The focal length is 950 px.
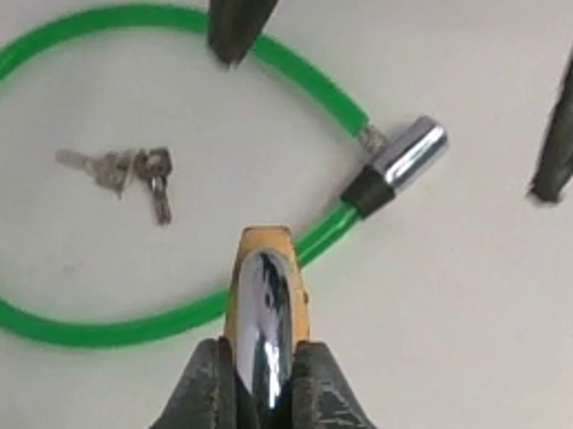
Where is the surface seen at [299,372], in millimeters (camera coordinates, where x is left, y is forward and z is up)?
(-2, 125, -21)

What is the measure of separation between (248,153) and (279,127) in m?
0.021

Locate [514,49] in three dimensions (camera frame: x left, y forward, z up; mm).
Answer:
(-117, 493, 84)

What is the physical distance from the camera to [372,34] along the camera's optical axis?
1.650 feet

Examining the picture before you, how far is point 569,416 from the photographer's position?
429 mm

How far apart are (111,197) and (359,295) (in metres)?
0.135

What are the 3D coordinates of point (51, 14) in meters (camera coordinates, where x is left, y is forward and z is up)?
(0.129, 0.524, 0.109)

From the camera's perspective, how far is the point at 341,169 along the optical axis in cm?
47.8

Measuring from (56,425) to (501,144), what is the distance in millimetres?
256

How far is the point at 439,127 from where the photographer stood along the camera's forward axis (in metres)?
0.464

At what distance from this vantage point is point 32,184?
0.489 metres

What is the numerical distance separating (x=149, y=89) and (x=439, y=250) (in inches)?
6.82

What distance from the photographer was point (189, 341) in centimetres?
45.4

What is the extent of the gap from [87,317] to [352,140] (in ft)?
0.520

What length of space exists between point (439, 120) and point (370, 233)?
0.069 meters

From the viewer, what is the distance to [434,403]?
1.430ft

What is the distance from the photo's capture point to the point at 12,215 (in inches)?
19.08

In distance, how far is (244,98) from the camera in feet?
1.629
